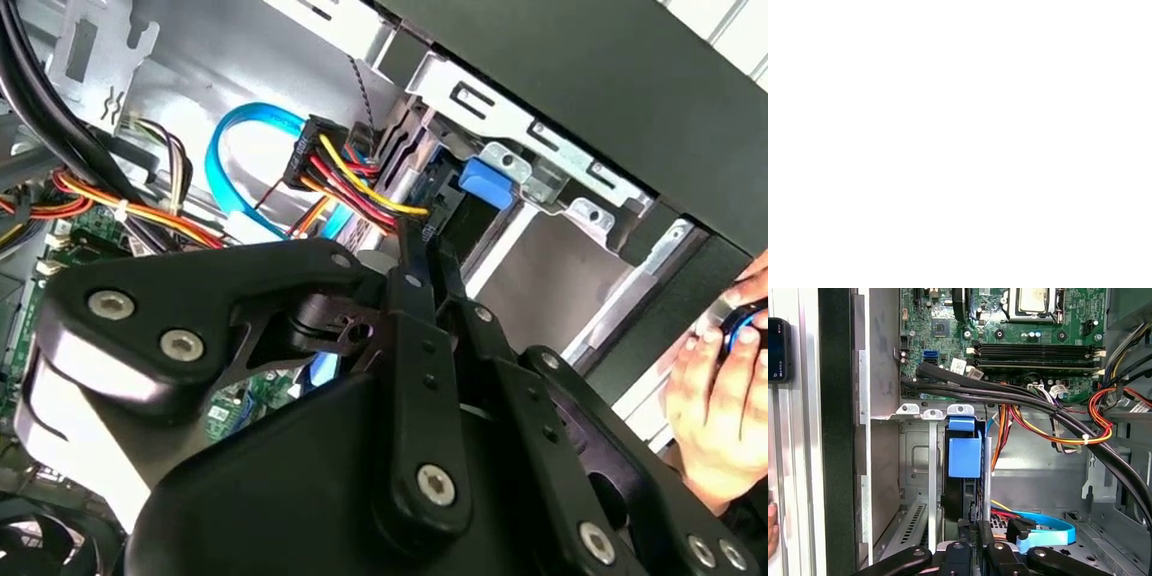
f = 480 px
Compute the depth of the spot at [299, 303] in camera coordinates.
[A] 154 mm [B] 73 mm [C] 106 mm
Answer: C
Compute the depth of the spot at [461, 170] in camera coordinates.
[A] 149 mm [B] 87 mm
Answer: A
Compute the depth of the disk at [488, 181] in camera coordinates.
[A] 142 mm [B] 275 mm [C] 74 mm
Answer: A
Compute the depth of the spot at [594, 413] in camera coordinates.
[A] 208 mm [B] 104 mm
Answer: B
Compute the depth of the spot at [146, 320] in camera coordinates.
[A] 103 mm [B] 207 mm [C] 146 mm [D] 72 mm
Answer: D
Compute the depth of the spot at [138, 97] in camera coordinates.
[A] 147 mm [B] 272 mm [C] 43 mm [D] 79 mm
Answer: B
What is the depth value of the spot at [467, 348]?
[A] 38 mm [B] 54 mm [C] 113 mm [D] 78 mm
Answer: C
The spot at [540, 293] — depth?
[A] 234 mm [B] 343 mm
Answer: A
